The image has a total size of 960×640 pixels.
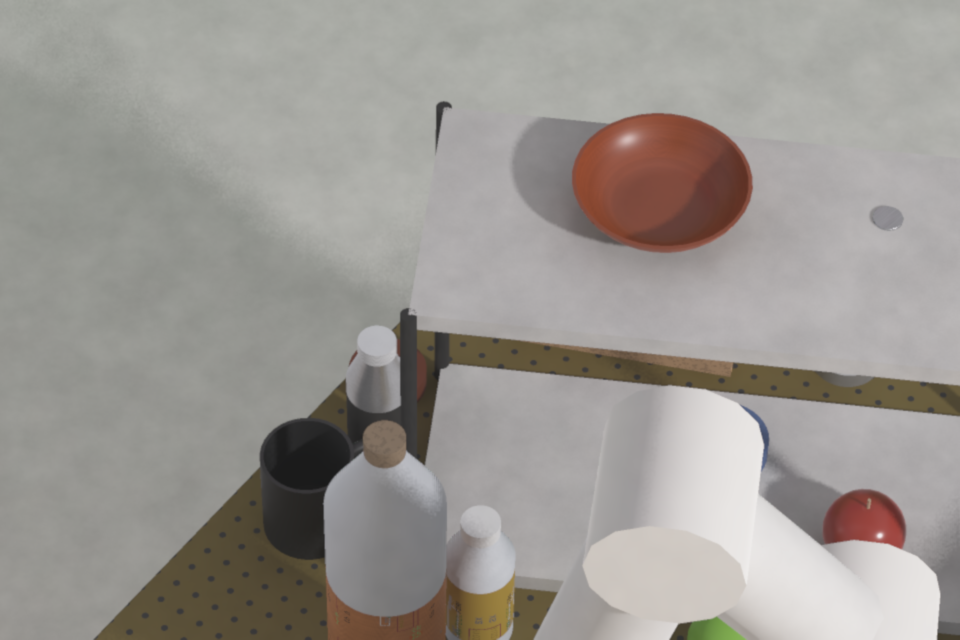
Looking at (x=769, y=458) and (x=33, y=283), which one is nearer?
(x=769, y=458)

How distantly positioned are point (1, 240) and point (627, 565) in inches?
72.46

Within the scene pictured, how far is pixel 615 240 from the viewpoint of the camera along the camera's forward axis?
8.518 feet

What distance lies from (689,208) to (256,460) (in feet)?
3.75

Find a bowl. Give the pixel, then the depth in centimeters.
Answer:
(662, 182), 265.3 centimeters

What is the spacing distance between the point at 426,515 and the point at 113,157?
4.826 feet

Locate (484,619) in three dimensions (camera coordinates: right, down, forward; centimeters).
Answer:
(0.3, 22.7, 274.6)

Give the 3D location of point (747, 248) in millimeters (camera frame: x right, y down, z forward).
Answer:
(194, -52, 2620)

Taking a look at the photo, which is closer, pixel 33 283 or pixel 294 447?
pixel 294 447

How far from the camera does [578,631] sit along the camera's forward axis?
2.25 meters

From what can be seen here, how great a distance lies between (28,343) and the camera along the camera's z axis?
3.79 m

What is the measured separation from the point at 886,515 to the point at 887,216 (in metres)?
0.27

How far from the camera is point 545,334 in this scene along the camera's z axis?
2575 millimetres

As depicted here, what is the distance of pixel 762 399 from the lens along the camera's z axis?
2923 millimetres

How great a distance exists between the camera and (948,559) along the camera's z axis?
2.83 m

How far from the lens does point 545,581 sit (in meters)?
2.81

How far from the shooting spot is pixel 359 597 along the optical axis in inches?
102.56
